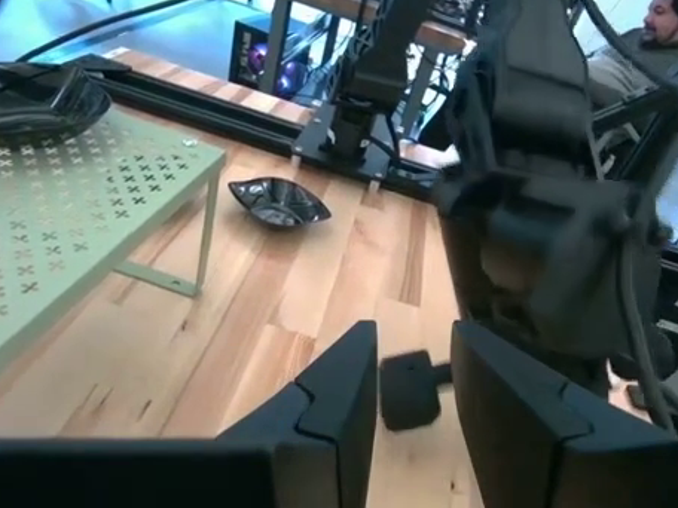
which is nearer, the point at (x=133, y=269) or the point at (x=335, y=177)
point at (x=133, y=269)

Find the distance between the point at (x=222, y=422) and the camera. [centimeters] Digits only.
32.9

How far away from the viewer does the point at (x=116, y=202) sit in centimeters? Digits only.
26.9

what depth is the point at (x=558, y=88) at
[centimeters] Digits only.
26.3

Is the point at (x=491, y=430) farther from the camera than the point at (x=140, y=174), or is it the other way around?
point at (x=140, y=174)

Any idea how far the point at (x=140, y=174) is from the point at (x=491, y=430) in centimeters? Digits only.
26.9

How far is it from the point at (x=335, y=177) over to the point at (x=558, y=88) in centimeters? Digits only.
39.3

